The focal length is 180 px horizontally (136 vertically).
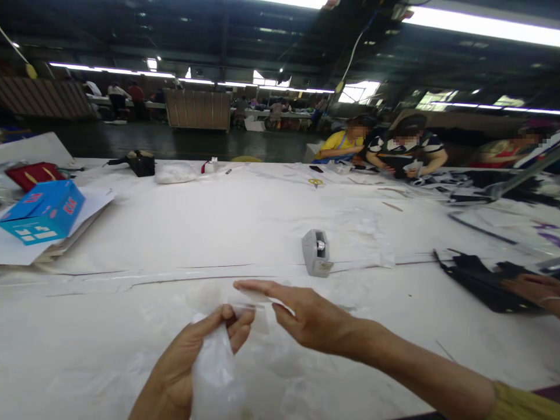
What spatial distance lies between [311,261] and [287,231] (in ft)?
0.667

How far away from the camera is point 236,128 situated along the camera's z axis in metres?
5.561

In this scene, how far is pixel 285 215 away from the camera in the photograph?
97.0 centimetres

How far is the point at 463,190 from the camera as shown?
1626mm

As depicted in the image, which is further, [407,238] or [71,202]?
[407,238]

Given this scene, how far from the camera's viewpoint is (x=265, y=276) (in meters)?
0.647

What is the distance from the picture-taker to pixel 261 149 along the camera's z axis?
194.67 inches

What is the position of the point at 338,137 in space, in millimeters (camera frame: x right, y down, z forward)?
(530, -914, 1798)

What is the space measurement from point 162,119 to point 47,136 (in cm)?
757.3

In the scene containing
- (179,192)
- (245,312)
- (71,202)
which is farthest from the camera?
(179,192)

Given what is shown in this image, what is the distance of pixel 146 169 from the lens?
1017 mm

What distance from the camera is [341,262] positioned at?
2.552ft

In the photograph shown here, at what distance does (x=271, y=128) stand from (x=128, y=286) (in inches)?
315.27

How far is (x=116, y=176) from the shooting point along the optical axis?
101.0cm

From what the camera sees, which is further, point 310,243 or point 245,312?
point 310,243

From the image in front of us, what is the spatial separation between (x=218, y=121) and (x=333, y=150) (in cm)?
449.4

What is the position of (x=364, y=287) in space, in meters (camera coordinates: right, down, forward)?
(0.276, 0.349, 0.708)

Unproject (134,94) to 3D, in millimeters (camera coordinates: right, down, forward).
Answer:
(-4412, -4726, 4436)

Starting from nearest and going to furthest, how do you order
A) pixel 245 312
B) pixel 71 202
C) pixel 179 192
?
pixel 245 312 → pixel 71 202 → pixel 179 192

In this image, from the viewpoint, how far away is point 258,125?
18.925ft

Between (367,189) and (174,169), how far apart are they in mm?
1375

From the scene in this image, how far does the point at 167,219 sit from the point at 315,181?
43.17 inches

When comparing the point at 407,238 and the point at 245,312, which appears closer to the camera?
the point at 245,312
